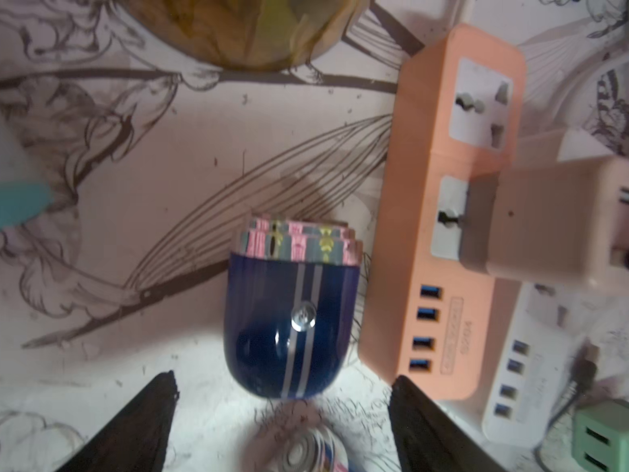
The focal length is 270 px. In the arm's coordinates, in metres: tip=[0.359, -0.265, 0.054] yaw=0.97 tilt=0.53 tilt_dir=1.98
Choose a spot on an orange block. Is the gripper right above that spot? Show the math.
Orange block: pixel (414, 218)
Where the gripper would land: (277, 376)
Error right in the picture: about 0.064 m
Error up in the picture: about 0.059 m
Picture right, in the arm's axes = (cos(yaw), sin(yaw)) = (cos(0.97), sin(0.97)) = (0.565, 0.825)
Picture up, in the arm's axes = (-sin(yaw), cos(yaw)) = (-0.825, 0.565)
Move = error right * picture right + error up * picture up = 0.064 * (0.565, 0.825) + 0.059 * (-0.825, 0.565) = (-0.013, 0.086) m
Goal = tip + move = (0.359, -0.265) + (-0.013, 0.086) = (0.346, -0.179) m
Length of the move = sqrt((-0.013)^2 + 0.086^2) = 0.087 m
Lined up (within 0.02 m)? 0.087 >= 0.02, so no
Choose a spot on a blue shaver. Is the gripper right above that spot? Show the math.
Blue shaver: pixel (290, 317)
Where the gripper would land: (277, 376)
Error right in the picture: about 0.004 m
Error up in the picture: about 0.022 m
Picture right, in the arm's axes = (cos(yaw), sin(yaw)) = (cos(0.97), sin(0.97)) = (0.565, 0.825)
Picture up, in the arm's axes = (-sin(yaw), cos(yaw)) = (-0.825, 0.565)
Move = error right * picture right + error up * picture up = 0.004 * (0.565, 0.825) + 0.022 * (-0.825, 0.565) = (-0.016, 0.016) m
Goal = tip + move = (0.359, -0.265) + (-0.016, 0.016) = (0.343, -0.249) m
Length of the move = sqrt((-0.016)^2 + 0.016^2) = 0.023 m
Lined up (within 0.02 m)? 0.023 >= 0.02, so no
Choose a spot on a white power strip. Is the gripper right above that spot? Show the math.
White power strip: pixel (517, 376)
Where the gripper would land: (277, 376)
Error right in the picture: about 0.128 m
Error up in the picture: about -0.017 m
Picture right, in the arm's axes = (cos(yaw), sin(yaw)) = (cos(0.97), sin(0.97)) = (0.565, 0.825)
Picture up, in the arm's axes = (-sin(yaw), cos(yaw)) = (-0.825, 0.565)
Move = error right * picture right + error up * picture up = 0.128 * (0.565, 0.825) + (-0.017) * (-0.825, 0.565) = (0.086, 0.096) m
Goal = tip + move = (0.359, -0.265) + (0.086, 0.096) = (0.445, -0.169) m
Length of the move = sqrt(0.086^2 + 0.096^2) = 0.129 m
Lined up (within 0.02 m)? 0.129 >= 0.02, so no
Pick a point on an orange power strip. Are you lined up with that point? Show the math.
Orange power strip: pixel (433, 250)
Where the gripper would land: (277, 376)
Error right in the picture: about 0.072 m
Error up in the picture: about 0.044 m
Picture right, in the arm's axes = (cos(yaw), sin(yaw)) = (cos(0.97), sin(0.97)) = (0.565, 0.825)
Picture up, in the arm's axes = (-sin(yaw), cos(yaw)) = (-0.825, 0.565)
Move = error right * picture right + error up * picture up = 0.072 * (0.565, 0.825) + 0.044 * (-0.825, 0.565) = (0.004, 0.084) m
Goal = tip + move = (0.359, -0.265) + (0.004, 0.084) = (0.363, -0.181) m
Length of the move = sqrt(0.004^2 + 0.084^2) = 0.084 m
Lined up (within 0.02 m)? 0.084 >= 0.02, so no
